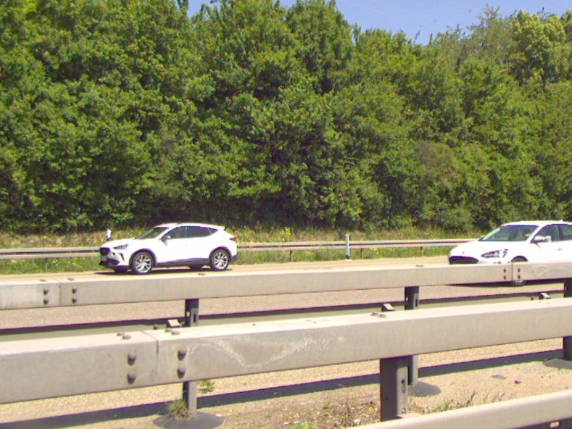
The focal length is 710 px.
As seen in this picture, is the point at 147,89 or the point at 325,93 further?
the point at 325,93

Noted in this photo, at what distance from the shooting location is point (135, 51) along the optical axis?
31.4 metres

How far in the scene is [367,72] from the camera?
41.5 m

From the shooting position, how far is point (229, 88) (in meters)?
35.0

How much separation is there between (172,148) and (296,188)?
21.9 feet

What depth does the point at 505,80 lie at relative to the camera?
5383 cm

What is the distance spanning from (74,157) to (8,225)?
3.48 meters

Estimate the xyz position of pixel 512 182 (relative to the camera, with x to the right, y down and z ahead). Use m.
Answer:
(14.45, -1.93, 45.74)

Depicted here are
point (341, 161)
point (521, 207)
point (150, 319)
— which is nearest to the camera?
point (150, 319)

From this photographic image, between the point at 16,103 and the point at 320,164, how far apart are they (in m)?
14.7

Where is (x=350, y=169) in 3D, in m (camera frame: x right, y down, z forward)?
(3.31, -2.21, 36.68)

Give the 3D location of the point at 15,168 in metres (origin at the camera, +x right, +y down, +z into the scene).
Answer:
(-9.97, -1.63, 26.17)

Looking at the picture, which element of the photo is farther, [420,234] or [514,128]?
[514,128]

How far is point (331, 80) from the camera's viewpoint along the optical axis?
36.9m

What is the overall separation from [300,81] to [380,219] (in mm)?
9420

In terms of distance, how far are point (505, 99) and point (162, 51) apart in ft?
84.5

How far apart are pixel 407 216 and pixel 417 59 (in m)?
10.5

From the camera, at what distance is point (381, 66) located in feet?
135

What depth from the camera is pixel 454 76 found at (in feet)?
158

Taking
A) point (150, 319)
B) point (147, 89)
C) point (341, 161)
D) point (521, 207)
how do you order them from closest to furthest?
point (150, 319), point (147, 89), point (341, 161), point (521, 207)

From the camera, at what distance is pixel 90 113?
91.4 feet

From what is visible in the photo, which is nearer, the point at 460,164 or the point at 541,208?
the point at 460,164

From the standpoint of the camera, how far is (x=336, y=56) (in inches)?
1467
